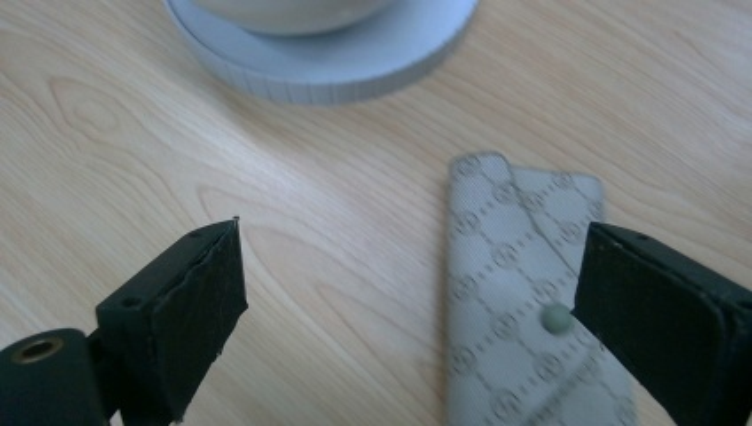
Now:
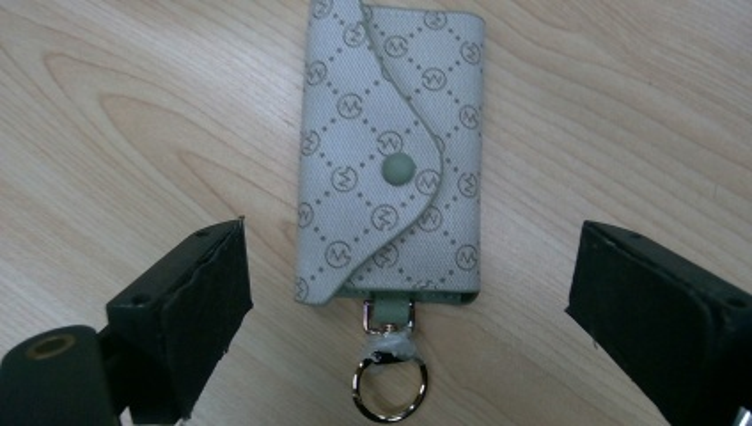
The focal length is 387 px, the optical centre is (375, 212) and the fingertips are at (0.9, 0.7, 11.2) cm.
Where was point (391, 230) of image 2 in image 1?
[557, 381]
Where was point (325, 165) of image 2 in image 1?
[485, 312]
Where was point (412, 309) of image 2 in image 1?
out of view
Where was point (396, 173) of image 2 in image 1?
[557, 323]
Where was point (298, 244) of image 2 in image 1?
[458, 390]
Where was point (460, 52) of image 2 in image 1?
[588, 209]
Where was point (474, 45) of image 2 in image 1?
[598, 202]
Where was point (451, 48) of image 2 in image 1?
[580, 205]
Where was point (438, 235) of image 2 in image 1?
[598, 387]
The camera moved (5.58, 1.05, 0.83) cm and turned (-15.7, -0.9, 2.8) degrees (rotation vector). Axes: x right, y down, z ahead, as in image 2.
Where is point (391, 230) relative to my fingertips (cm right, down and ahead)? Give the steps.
In image 1: (557, 381)
Lens distortion: small
Without the rotation = (557, 381) rotated by (15.7, 0.9, -2.8) degrees = (556, 258)
Shift in x = 556 − 391 = 165 px
Pixels from centre = 556 − 375 = 181 px
Depth = (focal length × move right − pixels from centre × move ahead) / shift = (387 × 5.58 − 181 × 0.83) / 165 = (2159.46 − 150.23) / 165 = 2009.23 / 165 = 12.2 cm
Right of the camera = (x − centre x) × depth / focal length = (391 − 375) × 12.2 / 387 = 0.5 cm
Down from the camera = (y − centre y) × depth / focal length = (230 − 212) × 12.2 / 387 = 0.6 cm
Offset = (right, down, depth) − fingertips = (0.5, 0.6, 12.2) − (0.9, 0.7, 11.2) = (-0.4, -0.1, 1.0) cm
Is that point where the fingertips would close? maybe
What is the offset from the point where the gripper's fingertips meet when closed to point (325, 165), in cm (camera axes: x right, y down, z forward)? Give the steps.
In image 1: (485, 312)
Lens distortion: small
Without the rotation = (485, 312) rotated by (15.7, 0.9, -2.8) degrees = (490, 199)
Shift in x = 490 − 325 = 165 px
Pixels from centre = 490 − 375 = 115 px
Depth = (focal length × move right − pixels from centre × move ahead) / shift = (387 × 5.58 − 115 × 0.83) / 165 = (2159.46 − 95.45) / 165 = 2064.01 / 165 = 12.5 cm
Right of the camera = (x − centre x) × depth / focal length = (325 − 375) × 12.5 / 387 = -1.6 cm
Down from the camera = (y − centre y) × depth / focal length = (165 − 212) × 12.5 / 387 = -1.5 cm
Offset = (right, down, depth) − fingertips = (-1.6, -1.5, 12.5) − (0.9, 0.7, 11.2) = (-2.5, -2.2, 1.3) cm
Is that point where the fingertips would close? no
